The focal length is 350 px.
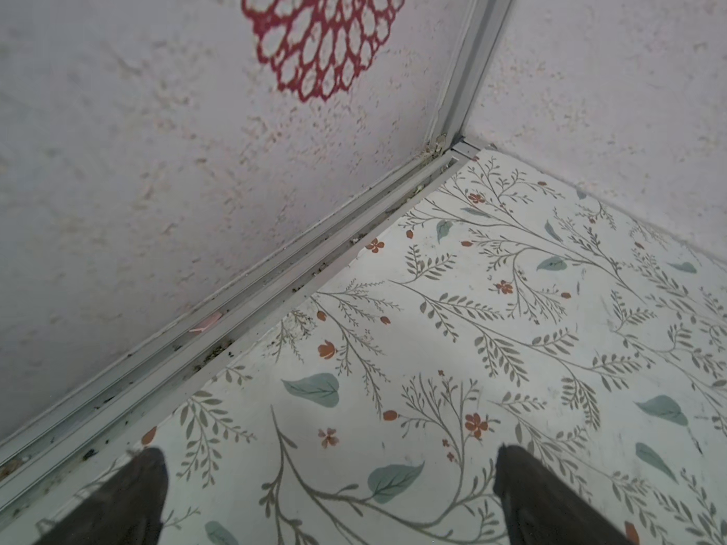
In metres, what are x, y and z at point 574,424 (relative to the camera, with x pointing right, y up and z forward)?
(0.127, -0.086, 0.223)

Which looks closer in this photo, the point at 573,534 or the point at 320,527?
the point at 573,534

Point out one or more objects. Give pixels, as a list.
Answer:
- metal rail (246, 305)

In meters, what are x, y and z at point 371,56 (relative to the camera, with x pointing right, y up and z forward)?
(0.005, 0.172, 0.296)

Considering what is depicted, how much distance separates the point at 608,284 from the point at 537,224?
2.98 inches

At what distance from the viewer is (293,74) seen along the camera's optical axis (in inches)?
9.27

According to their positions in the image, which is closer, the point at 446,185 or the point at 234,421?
the point at 234,421

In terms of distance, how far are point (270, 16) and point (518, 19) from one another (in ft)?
1.066

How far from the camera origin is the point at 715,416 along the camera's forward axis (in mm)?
246

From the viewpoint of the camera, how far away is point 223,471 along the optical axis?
17.1 cm

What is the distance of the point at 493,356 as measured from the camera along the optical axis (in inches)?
9.60

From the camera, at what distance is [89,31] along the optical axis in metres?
0.135

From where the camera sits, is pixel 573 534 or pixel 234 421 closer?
pixel 573 534

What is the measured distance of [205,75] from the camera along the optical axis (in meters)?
0.186

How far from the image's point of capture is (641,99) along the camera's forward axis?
14.65 inches

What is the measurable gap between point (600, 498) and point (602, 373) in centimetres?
7.9

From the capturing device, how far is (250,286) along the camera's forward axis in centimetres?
28.9

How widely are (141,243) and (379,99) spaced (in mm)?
245
